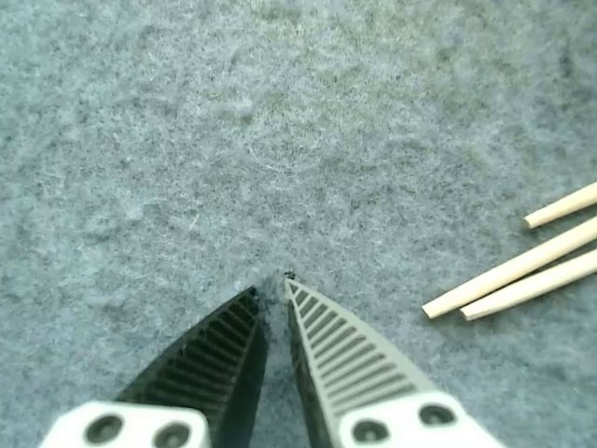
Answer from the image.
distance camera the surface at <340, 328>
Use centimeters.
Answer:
approx. 10.2 centimeters
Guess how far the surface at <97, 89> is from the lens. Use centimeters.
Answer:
approx. 14.3 centimeters
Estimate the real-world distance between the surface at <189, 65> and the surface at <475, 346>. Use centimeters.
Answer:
approx. 12.8 centimeters
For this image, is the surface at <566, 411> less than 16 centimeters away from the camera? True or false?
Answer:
true
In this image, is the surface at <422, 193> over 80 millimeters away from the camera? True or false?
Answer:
true
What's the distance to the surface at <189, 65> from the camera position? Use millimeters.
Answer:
approx. 141 millimeters
